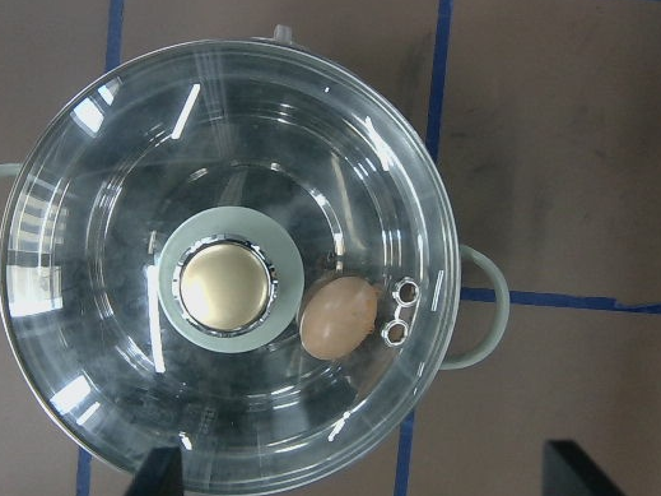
I'd like to know which is nearer the camera: the spot at (454, 299) or the spot at (620, 445).
A. the spot at (620, 445)
B. the spot at (454, 299)
B.
How far are the spot at (582, 200) and the spot at (66, 231) from each other?
A. 36.3 cm
B. 71.6 cm
A.
Is the spot at (580, 491) nearer than 30 cm to the camera or not?
A. No
B. Yes
B.
